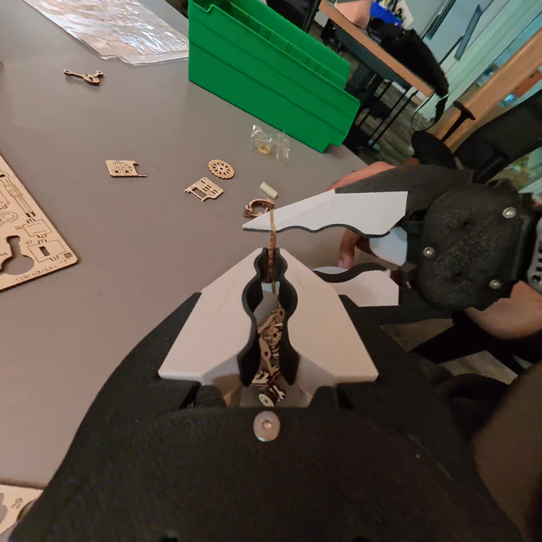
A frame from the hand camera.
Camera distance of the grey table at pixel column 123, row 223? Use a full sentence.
In this image, the depth of the grey table at pixel column 123, row 223 is roughly 207 millimeters.
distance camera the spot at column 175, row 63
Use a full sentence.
Relative to the camera, the spot at column 175, row 63 sits at a depth of 388 millimeters.
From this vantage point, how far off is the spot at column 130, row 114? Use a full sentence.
In this image, the depth of the spot at column 130, row 114 is roughly 282 millimeters.
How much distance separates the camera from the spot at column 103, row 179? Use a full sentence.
The distance between the lens and the spot at column 103, row 179 is 221 millimeters.
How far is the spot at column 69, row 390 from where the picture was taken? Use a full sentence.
The distance between the lens and the spot at column 69, row 390 is 139 millimeters.
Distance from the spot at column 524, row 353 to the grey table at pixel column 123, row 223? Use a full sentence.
The Euclidean distance from the grey table at pixel column 123, row 223 to the spot at column 524, row 353 measures 466 millimeters.
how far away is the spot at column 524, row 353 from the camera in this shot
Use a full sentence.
The spot at column 524, row 353 has a depth from the camera of 273 millimeters.
